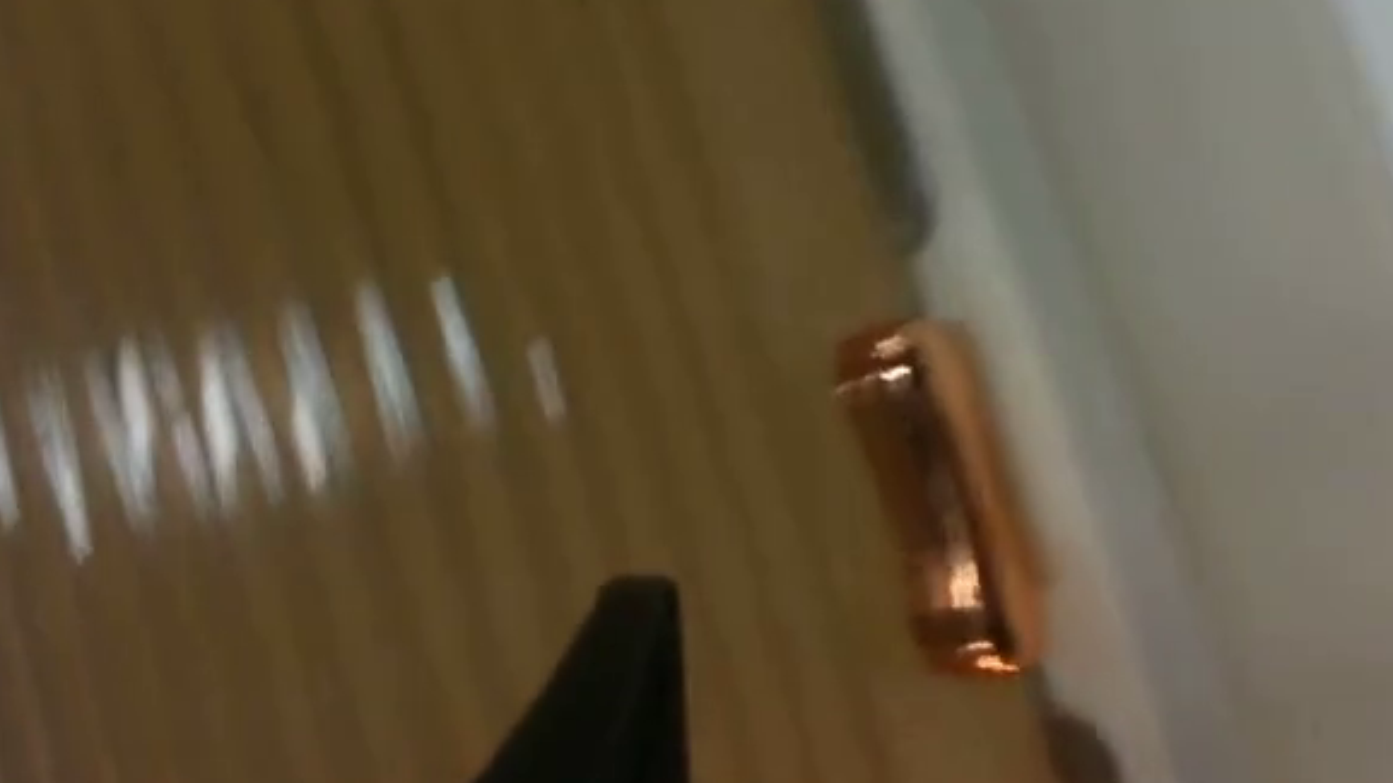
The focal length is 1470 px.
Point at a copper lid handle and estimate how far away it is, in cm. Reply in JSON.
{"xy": [938, 504], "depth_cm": 17.4}
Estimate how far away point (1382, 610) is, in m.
0.232
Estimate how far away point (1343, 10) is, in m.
0.275
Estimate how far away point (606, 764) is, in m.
0.087
